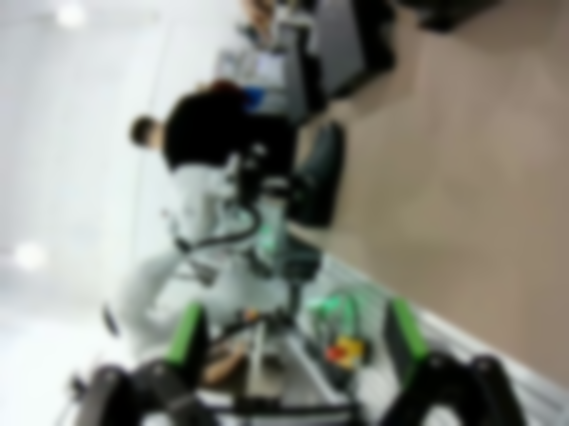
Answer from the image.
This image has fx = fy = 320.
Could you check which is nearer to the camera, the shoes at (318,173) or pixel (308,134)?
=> the shoes at (318,173)
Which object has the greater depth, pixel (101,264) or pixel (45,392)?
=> pixel (101,264)
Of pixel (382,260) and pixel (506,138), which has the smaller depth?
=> pixel (506,138)
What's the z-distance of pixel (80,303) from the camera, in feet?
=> 13.7 ft
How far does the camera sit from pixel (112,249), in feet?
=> 14.3 ft
